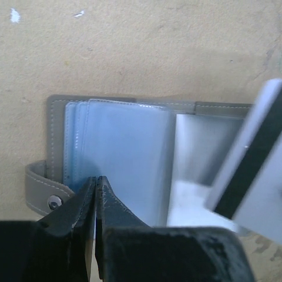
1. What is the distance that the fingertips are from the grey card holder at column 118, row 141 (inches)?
1in.
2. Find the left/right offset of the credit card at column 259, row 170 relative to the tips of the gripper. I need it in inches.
4in right.
